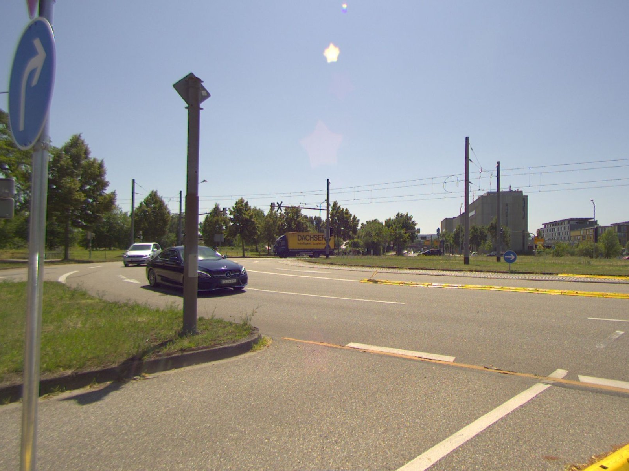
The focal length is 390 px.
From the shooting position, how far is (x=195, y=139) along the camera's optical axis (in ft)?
19.1

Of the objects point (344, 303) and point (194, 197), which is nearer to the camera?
point (194, 197)

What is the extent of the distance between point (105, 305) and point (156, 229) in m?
56.5

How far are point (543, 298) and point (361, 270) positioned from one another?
945 cm

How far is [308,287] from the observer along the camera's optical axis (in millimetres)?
11923

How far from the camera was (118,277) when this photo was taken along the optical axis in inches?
618

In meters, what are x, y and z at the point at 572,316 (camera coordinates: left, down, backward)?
(-5.08, 1.54, -7.37)

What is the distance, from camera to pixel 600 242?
235 ft

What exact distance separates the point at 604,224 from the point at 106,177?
82.2 metres

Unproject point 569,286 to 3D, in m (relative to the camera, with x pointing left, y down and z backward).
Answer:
(-7.68, 1.47, -11.24)

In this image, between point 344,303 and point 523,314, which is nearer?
point 523,314

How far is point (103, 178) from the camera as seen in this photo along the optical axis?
1505 inches

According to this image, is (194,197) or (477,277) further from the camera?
(477,277)

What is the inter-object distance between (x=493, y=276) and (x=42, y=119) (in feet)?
51.5

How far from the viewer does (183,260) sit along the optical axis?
19.0 feet

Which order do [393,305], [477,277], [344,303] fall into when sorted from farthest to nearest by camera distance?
[477,277] > [344,303] > [393,305]

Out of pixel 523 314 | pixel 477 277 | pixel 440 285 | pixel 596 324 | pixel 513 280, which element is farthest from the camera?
pixel 477 277

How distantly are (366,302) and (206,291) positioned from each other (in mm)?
5192

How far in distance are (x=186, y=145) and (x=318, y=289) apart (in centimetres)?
655

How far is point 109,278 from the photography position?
1559 cm

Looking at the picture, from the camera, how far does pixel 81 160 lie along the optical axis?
3643 cm

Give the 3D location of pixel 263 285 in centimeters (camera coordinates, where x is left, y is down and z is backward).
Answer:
(163, 156, -1270)

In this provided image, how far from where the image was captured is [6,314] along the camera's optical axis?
22.5 ft
